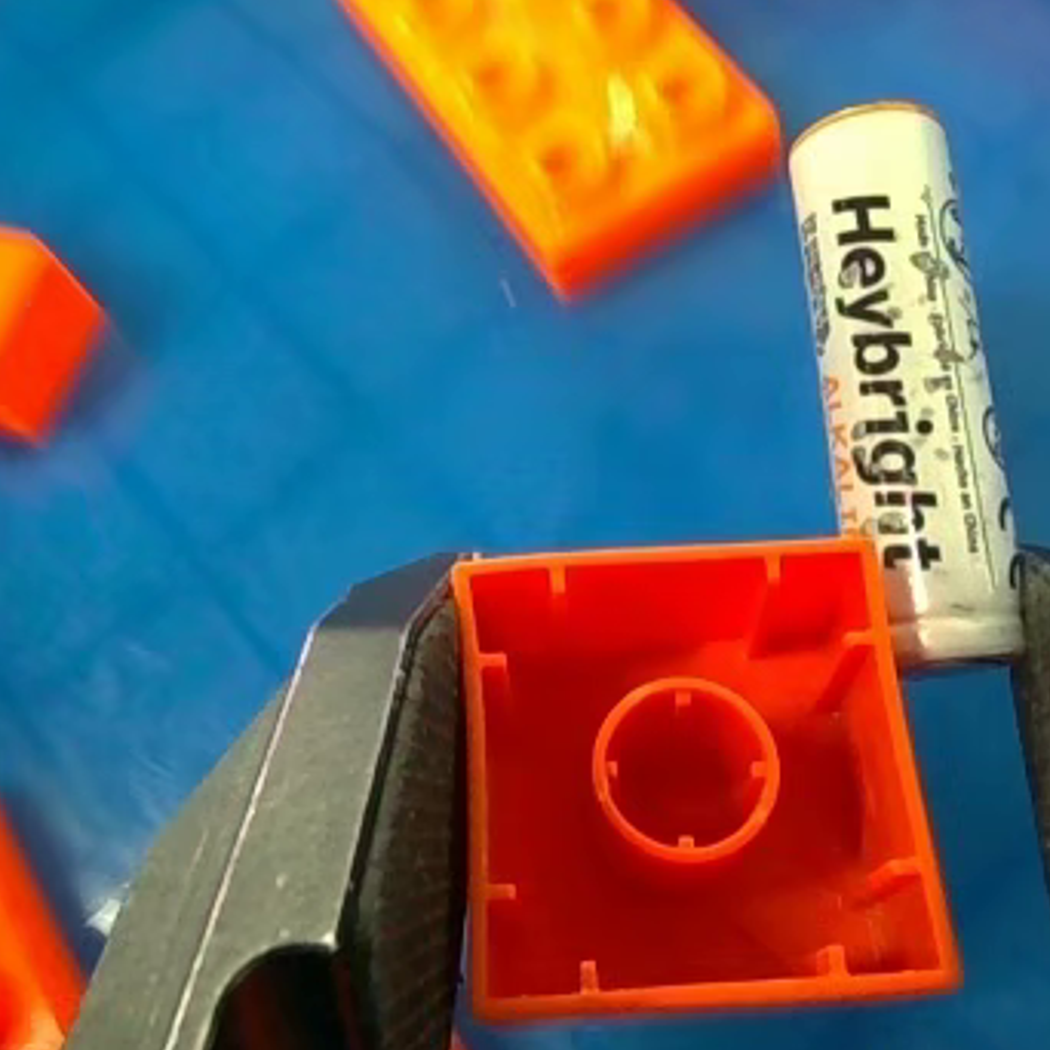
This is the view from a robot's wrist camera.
Quick check: width of the battery at pixel (919, 363)?
-> 0.014 meters
Between the battery at pixel (919, 363) and the orange brick at pixel (701, 821), what's the distance?
[A] 0.028 meters [B] 0.017 meters [C] 0.071 meters [D] 0.044 meters
-> D
Find the depth of the orange brick at pixel (701, 821).
[A] 0.138 meters [B] 0.098 meters
-> B
